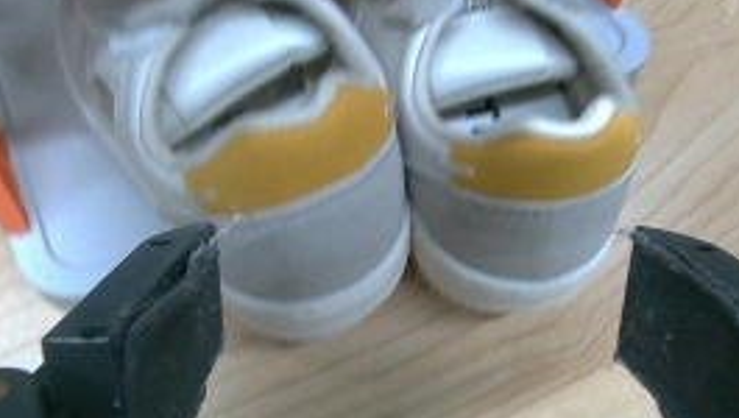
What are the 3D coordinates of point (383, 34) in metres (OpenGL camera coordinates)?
(0.004, 0.044, -0.155)

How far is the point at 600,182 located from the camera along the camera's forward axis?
13.5 centimetres

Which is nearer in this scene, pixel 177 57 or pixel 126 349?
pixel 126 349

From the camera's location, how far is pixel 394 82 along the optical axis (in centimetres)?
14.8

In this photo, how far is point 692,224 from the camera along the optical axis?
21.0 centimetres

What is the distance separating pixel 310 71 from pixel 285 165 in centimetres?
3.1

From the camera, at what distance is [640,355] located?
9.2 centimetres

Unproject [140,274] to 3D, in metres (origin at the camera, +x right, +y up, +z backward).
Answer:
(-0.030, -0.008, -0.077)

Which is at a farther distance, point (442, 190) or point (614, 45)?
point (614, 45)

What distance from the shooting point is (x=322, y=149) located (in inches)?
4.82

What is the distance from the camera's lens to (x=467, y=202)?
14.1 cm

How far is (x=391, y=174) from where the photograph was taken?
0.140m

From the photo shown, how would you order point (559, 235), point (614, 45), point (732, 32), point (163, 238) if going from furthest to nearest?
point (732, 32) → point (614, 45) → point (559, 235) → point (163, 238)

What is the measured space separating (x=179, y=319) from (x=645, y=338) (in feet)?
0.222

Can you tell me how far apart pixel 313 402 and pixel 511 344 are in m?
0.062

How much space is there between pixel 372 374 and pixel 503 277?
50 mm

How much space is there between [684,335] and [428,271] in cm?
9.0

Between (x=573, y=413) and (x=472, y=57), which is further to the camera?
(x=573, y=413)

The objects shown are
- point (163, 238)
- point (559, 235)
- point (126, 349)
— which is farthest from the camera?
point (559, 235)

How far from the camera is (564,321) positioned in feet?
0.616

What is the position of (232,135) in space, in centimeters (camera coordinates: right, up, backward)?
(-2.7, 1.5, -12.0)

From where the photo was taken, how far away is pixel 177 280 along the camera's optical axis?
8.1cm

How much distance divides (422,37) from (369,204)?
45 mm
